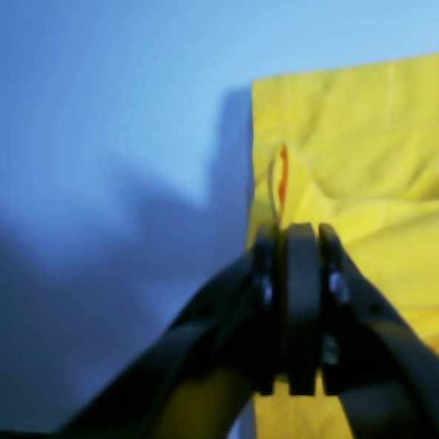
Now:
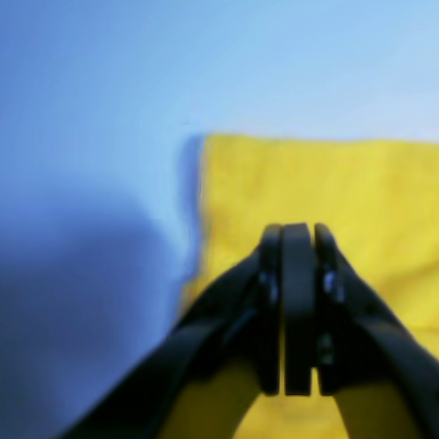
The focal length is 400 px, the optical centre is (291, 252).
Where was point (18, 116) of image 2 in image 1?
[76, 105]
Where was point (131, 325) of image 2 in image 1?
[204, 272]
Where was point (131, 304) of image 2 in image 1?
[201, 254]
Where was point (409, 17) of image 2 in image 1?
out of view
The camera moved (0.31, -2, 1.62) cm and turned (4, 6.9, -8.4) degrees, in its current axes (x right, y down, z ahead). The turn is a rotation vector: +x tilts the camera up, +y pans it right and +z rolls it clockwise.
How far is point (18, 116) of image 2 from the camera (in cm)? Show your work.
Same point in image 1: (76, 105)
Lens distortion: small
Without the rotation = (76, 105) rotated by (-4, -6.9, 8.4) degrees = (40, 92)
Parallax in y = 92 - 116 = -24 px
Pixels from centre = 92 - 252 = -160 px
Depth = (focal length · move down - pixels from centre · move ahead) / parallax = (400 · (-2) - (-160) · 1.62) / (-24) = (-800 - (-259.2)) / (-24) = -540.8 / (-24) = 22.5 cm
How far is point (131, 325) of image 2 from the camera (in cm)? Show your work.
Same point in image 1: (204, 272)
Lens distortion: small
Without the rotation = (204, 272) rotated by (-4, -6.9, 8.4) degrees = (147, 284)
Parallax in y = 284 - 325 = -41 px
Pixels from centre = 284 - 252 = 32 px
Depth = (focal length · move down - pixels from centre · move ahead) / parallax = (400 · (-2) - 32 · 1.62) / (-41) = (-800 - 51.84) / (-41) = -851.84 / (-41) = 20.8 cm
